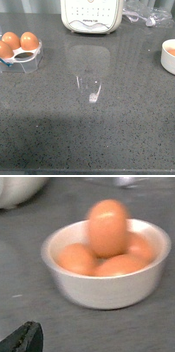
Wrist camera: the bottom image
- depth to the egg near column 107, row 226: 0.318 metres
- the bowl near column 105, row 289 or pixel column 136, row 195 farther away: pixel column 136, row 195
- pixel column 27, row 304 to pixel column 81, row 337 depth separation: 0.047 metres
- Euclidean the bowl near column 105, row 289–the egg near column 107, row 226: 0.059 metres
